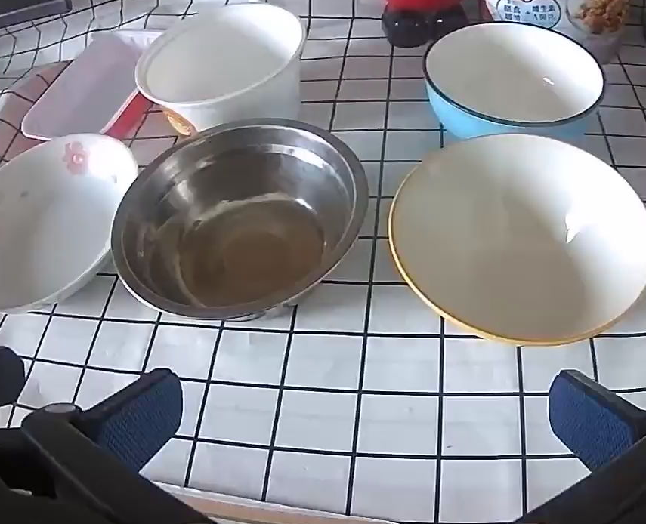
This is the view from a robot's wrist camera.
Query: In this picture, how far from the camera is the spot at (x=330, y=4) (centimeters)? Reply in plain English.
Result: In this image, the depth of the spot at (x=330, y=4) is roughly 57.8 cm.
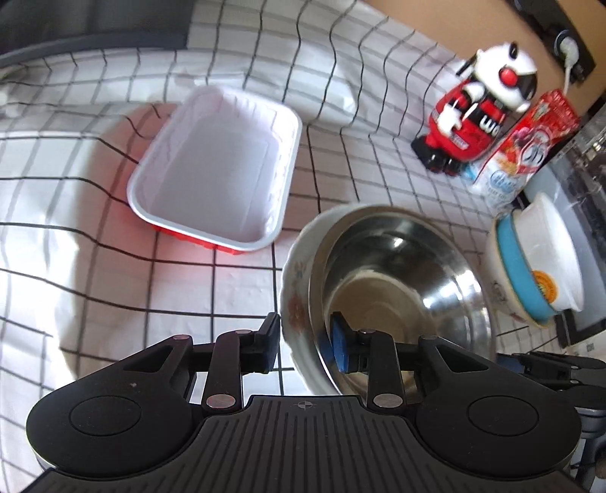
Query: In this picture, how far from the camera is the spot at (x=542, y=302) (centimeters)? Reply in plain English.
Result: In this image, the depth of the spot at (x=542, y=302) is roughly 20.8 cm.
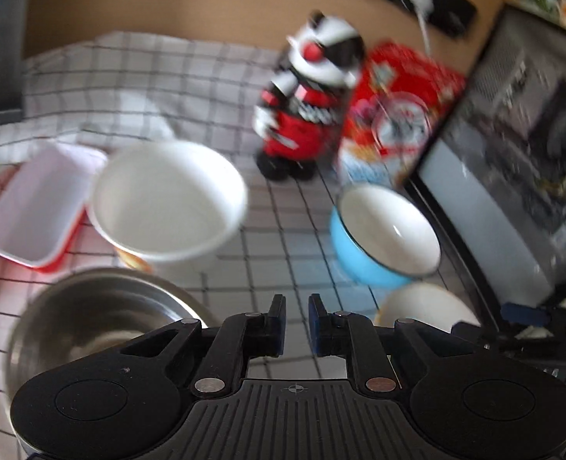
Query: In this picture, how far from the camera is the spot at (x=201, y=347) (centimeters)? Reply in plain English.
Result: In this image, the depth of the spot at (x=201, y=347) is roughly 8.9 cm.
